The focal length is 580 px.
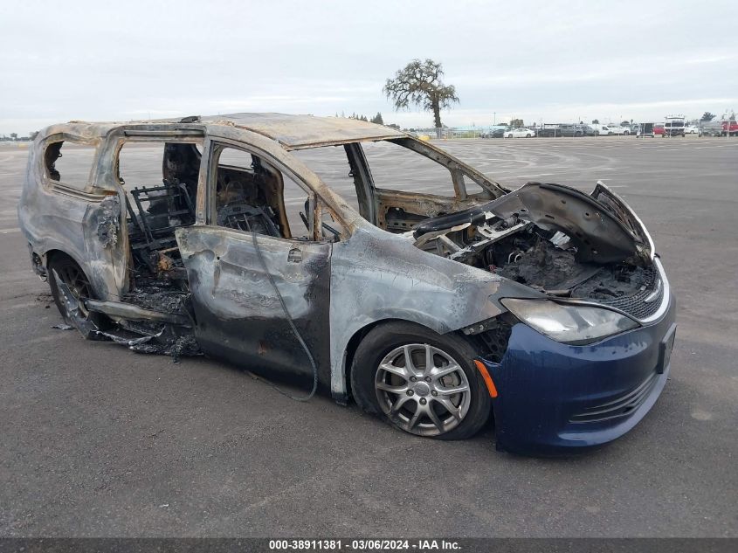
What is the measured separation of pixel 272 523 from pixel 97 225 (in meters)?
2.84

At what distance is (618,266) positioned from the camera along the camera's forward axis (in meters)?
3.98

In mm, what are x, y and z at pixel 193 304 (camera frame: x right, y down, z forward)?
(-1218, 194, 4020)

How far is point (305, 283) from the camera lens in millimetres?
3418

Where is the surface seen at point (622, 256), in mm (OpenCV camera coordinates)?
(1715, -136, 3924)

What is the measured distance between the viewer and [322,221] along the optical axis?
11.5 ft

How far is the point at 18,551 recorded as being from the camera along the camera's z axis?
2500 mm

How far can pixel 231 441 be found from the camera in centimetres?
334

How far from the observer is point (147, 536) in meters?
2.59

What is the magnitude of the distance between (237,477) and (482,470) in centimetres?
128

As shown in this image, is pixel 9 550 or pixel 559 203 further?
pixel 559 203

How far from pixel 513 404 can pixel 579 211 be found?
60.7 inches

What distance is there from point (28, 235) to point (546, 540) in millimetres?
4836

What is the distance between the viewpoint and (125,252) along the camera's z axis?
4496 millimetres

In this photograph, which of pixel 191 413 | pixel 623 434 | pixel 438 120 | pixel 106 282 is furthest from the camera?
pixel 438 120

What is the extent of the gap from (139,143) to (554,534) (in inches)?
157

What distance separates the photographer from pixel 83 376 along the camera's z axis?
4.23 meters

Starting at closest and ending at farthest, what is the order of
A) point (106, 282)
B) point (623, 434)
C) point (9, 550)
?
point (9, 550) < point (623, 434) < point (106, 282)

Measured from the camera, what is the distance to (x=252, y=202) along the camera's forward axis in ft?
17.4

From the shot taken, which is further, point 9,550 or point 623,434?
point 623,434

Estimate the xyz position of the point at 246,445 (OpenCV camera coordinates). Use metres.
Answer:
(-0.69, 0.96, 3.29)

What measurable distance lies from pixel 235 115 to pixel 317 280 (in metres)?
1.84

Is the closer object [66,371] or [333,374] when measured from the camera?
[333,374]
